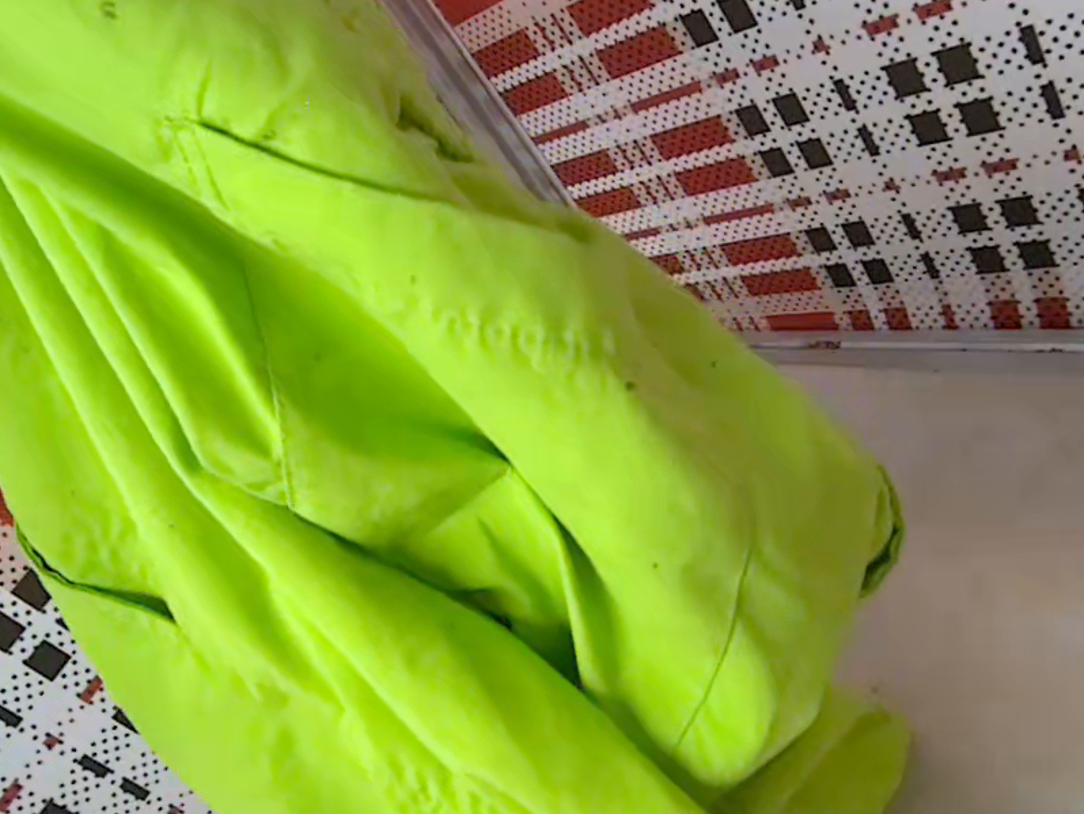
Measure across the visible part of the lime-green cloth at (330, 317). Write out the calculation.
Real size ≈ 13.8 cm
Opposite edges: (63, 608), (480, 156)
Size in pixels = √((480 − 63)² + (608 − 156)²) = 615 px
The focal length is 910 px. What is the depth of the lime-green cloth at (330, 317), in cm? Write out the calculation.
Depth = focal length × real size / size in pixels = 910 × 13.8 / 615 = 20.4 cm
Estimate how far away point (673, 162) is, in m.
0.68
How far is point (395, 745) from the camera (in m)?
0.22
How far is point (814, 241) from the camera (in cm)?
66.5
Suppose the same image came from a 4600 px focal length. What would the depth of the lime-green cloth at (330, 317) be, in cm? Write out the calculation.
Depth = focal length × real size / size in pixels = 4600 × 13.8 / 615 = 103.2 cm
